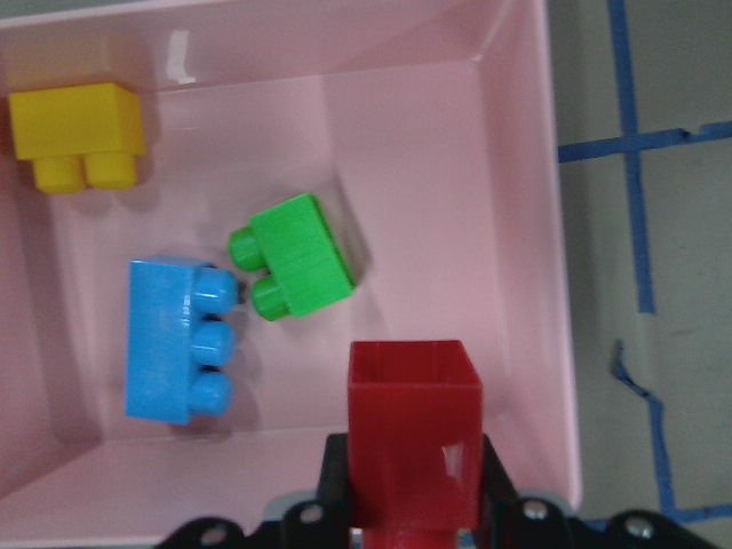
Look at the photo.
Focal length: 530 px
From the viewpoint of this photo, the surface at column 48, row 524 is 26.7 centimeters away.
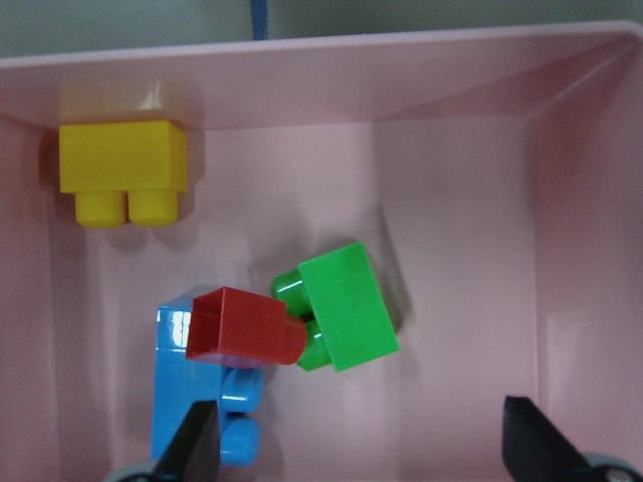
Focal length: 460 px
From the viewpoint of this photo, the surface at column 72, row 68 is 19.6 centimeters away.
